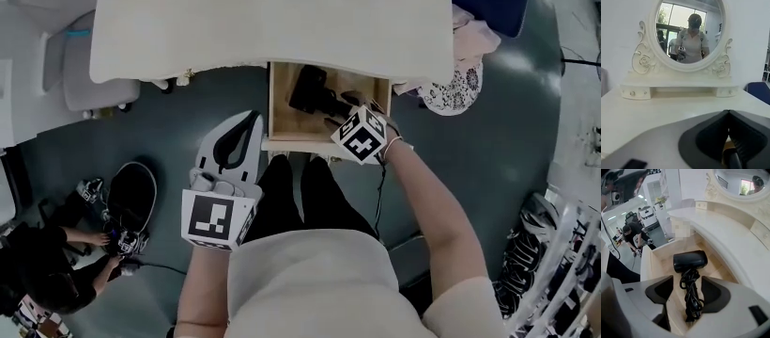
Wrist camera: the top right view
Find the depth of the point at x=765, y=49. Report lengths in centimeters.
roughly 57.9 cm
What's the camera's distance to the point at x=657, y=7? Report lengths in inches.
roughly 17.2 in
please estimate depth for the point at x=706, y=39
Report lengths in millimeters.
roughly 532 mm
